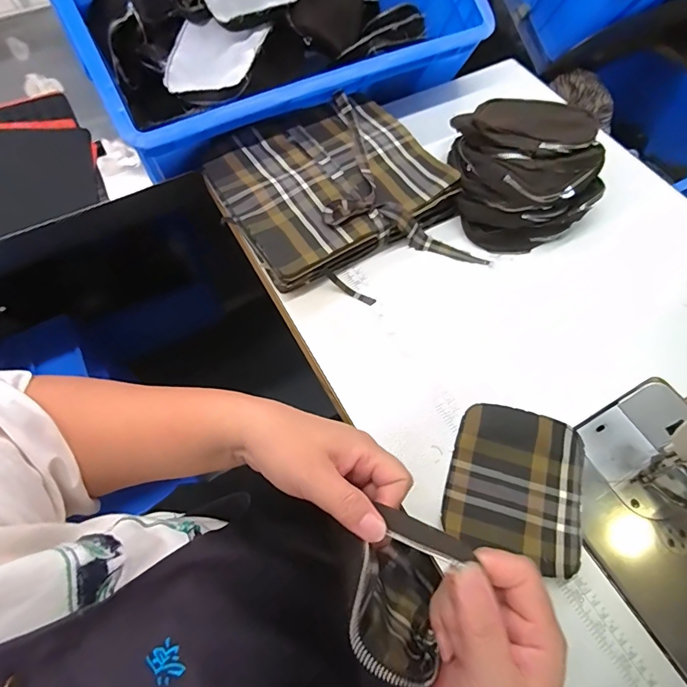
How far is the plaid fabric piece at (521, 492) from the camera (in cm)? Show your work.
Endpoints: (544, 415), (544, 577)
True span: about 14.7 cm
Span in the image = 577 - 415 = 162 px
Focal length: about 430 px
Depth = focal length * true span / span in the image = 430 * 14.7 / 162 = 39.0 cm
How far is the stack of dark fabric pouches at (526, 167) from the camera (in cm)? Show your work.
Endpoints: (447, 159), (605, 158)
True span: about 19.1 cm
Span in the image = sqrt((605 - 447)^2 + (159 - 158)^2) = 158 px
Depth = focal length * true span / span in the image = 430 * 19.1 / 158 = 52.0 cm
